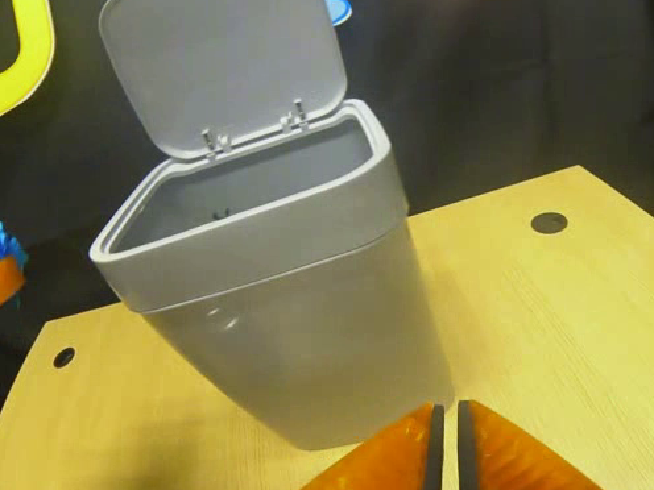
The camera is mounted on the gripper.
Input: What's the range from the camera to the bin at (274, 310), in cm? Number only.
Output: 25.3
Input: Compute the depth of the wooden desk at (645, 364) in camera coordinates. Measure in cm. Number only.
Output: 31.1
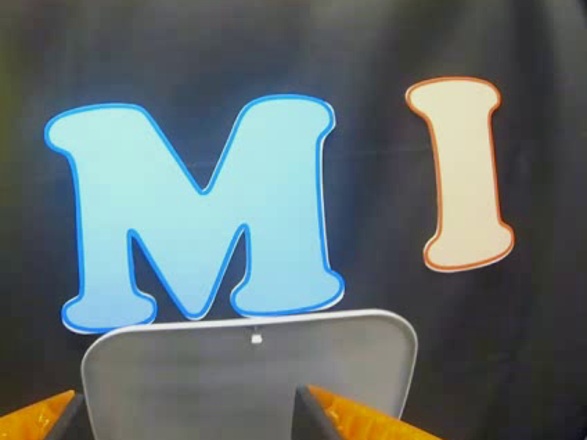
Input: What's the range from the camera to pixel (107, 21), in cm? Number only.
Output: 46.4
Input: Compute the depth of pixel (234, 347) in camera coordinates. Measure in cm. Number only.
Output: 22.4
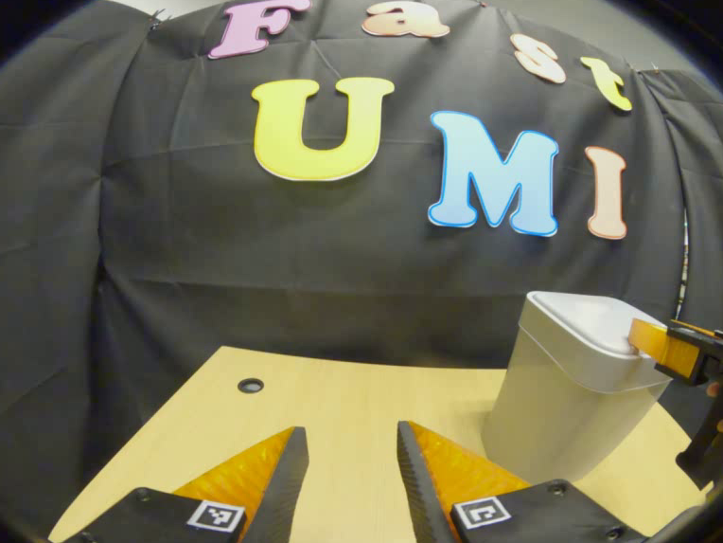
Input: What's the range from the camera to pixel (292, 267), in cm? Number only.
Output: 66.4
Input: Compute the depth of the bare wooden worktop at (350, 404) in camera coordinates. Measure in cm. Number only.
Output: 55.0
